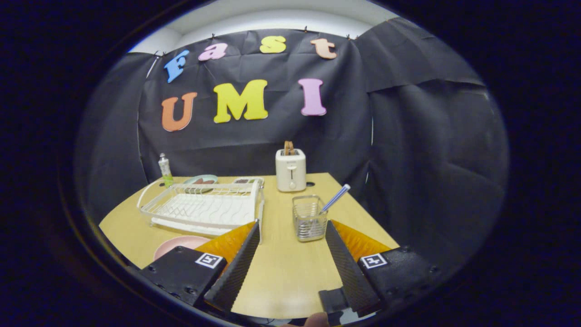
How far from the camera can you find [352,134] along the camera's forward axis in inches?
36.12

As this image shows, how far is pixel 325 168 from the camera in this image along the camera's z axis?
0.97 metres

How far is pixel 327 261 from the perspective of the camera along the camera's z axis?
9.05 inches

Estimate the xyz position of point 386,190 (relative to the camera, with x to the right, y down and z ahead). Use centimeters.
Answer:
(57.8, 17.4, 78.4)

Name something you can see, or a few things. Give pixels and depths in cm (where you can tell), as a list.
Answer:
- pink plate (174, 242)
- table (281, 272): 20.1 cm
- white toaster (291, 170): 56.7 cm
- greenish plate (200, 180): 67.9 cm
- small clear mesh basket (309, 218)
- small bottle (165, 170)

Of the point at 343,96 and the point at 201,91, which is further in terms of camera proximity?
the point at 343,96

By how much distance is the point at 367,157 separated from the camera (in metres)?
0.96

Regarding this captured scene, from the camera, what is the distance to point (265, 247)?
0.27 m

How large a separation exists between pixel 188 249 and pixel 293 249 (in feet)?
0.87

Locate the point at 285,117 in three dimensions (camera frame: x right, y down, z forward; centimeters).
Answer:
(-5.7, -34.5, 84.1)

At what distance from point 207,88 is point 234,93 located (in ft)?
0.69

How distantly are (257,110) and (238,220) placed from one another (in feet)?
2.35

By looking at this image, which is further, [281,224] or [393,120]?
[393,120]

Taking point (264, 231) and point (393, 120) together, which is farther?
point (393, 120)

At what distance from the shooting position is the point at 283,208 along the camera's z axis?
0.47 metres

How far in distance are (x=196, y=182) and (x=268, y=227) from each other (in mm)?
545

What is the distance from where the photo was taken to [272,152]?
2.887 ft

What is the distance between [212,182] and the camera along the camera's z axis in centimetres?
68.0
